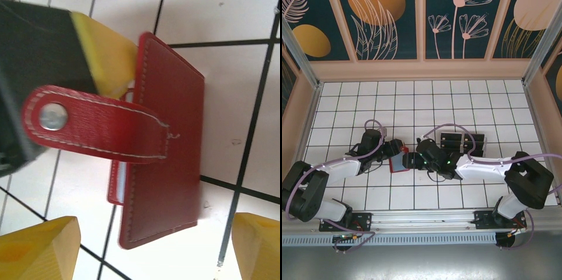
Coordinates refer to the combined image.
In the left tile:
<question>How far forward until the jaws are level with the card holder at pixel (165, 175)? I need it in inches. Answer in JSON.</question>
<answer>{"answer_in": 1.5}</answer>
